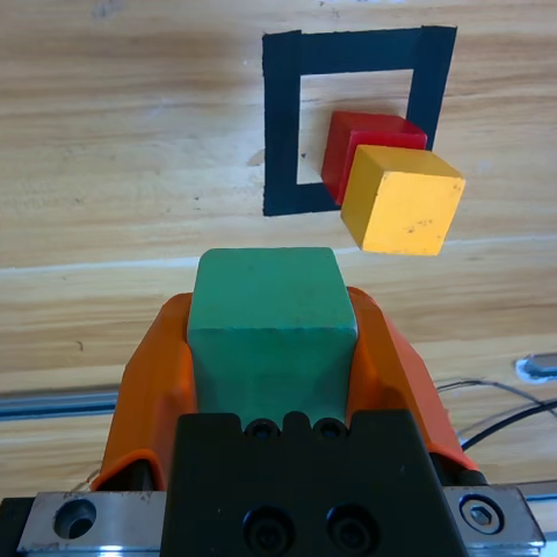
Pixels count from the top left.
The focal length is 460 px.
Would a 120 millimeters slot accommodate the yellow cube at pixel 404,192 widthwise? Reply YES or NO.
YES
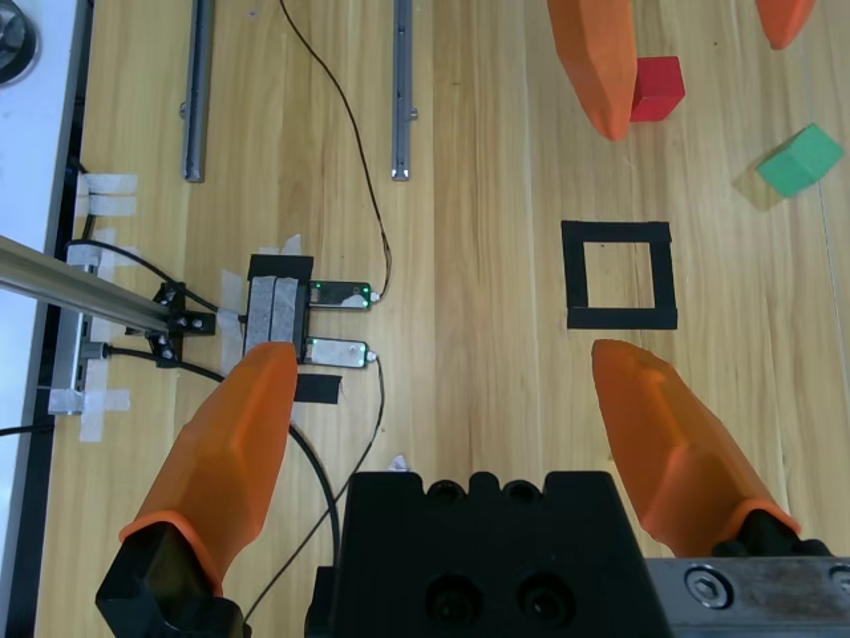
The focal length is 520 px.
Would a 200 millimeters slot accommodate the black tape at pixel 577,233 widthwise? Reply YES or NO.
YES
